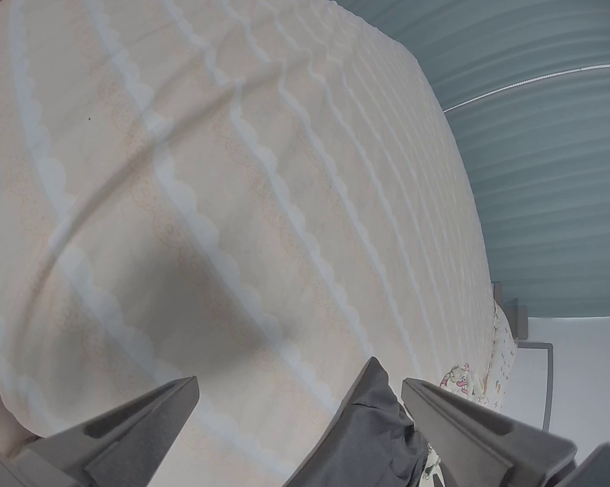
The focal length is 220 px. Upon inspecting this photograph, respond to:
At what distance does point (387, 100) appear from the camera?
0.40 metres

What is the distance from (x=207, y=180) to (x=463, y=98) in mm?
1543

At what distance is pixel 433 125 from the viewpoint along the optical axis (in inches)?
25.44

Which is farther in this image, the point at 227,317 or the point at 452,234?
the point at 452,234

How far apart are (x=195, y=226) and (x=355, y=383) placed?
0.713 ft

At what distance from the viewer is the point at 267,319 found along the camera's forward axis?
155 mm

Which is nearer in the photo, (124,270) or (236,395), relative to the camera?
(124,270)

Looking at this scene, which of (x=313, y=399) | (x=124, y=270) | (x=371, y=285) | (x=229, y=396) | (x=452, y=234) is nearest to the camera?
(x=124, y=270)

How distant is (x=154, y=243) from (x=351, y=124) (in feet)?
0.88

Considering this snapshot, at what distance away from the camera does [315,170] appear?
0.705 feet

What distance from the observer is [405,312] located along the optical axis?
29.4 centimetres

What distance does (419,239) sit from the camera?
0.36 meters

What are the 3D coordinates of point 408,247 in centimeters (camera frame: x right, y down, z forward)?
(16.0, 0.3, 32.6)

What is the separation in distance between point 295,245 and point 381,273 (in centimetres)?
13.2

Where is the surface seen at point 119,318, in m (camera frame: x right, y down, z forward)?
(-0.102, 0.038, 0.094)

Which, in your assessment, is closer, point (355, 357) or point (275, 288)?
point (275, 288)

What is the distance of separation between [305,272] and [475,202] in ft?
5.24

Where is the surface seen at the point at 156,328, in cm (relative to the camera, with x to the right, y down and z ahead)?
(-8.6, 4.7, 10.6)

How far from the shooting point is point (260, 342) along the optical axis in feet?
0.49

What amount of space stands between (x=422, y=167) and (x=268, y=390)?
494mm

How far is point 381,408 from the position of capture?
0.657 ft

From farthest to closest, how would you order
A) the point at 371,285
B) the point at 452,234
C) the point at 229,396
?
the point at 452,234
the point at 371,285
the point at 229,396

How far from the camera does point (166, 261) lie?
0.12 m
